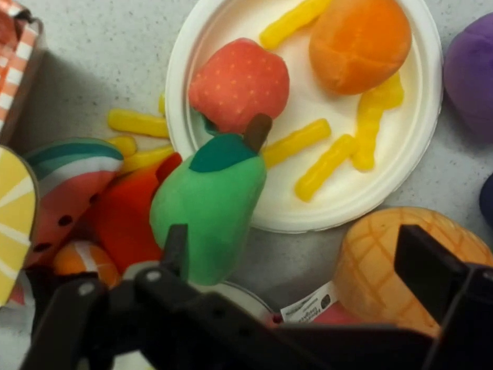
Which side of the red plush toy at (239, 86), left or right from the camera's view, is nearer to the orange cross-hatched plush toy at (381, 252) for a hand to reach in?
right
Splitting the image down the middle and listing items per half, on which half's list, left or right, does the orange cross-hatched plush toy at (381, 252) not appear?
left
